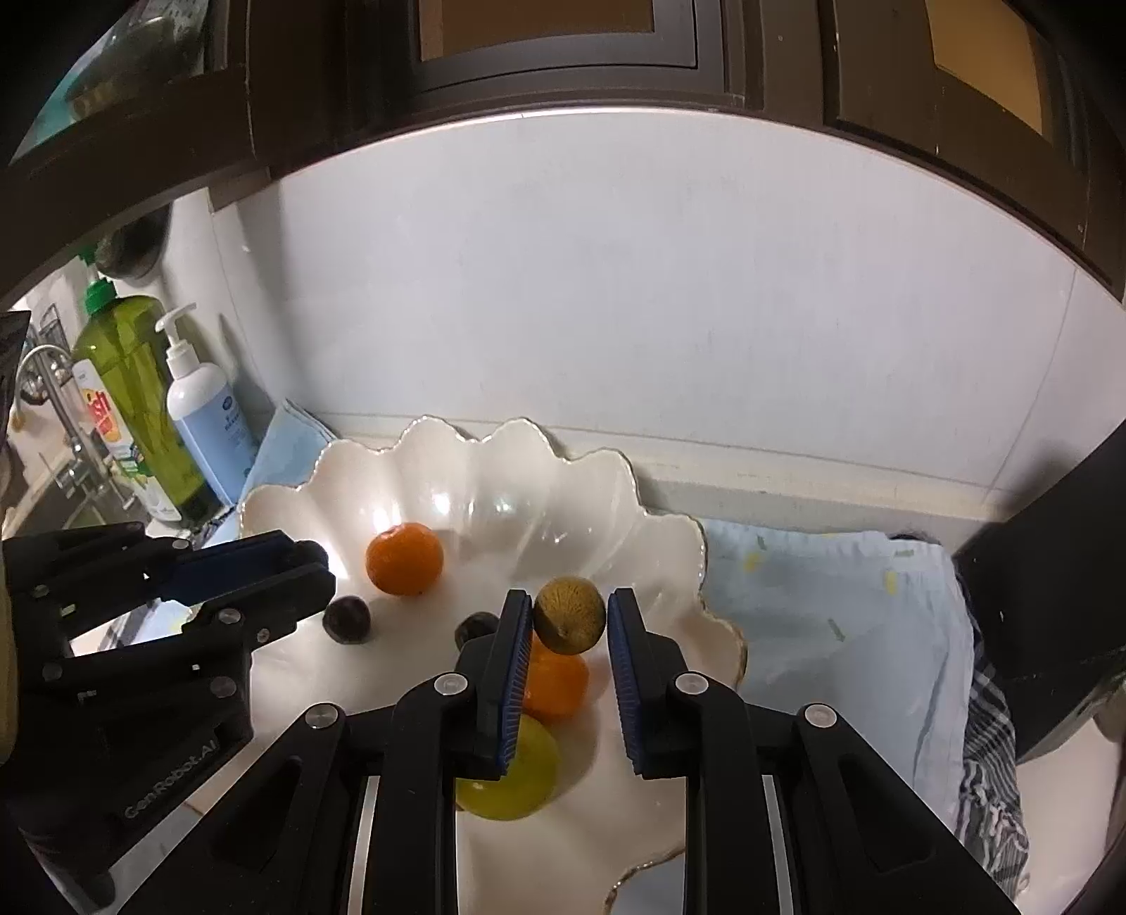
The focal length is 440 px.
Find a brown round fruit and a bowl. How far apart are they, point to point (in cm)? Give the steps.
Brown round fruit: pixel (568, 614), depth ≈ 11.4 cm
Bowl: pixel (654, 555), depth ≈ 19.8 cm
Gap in the image plane ≈ 4.0 cm
Depth gap = 19.8 - 11.4 = 8.4 cm
Distance = sqrt(gap in the image plane^2 + depth gap^2) = sqrt(4.0^2 + 8.4^2) = 9.3 cm
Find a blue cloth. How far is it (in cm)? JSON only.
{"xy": [831, 604], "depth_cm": 21.2}
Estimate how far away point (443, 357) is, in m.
0.25
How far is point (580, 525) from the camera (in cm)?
23.1
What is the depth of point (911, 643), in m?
0.18
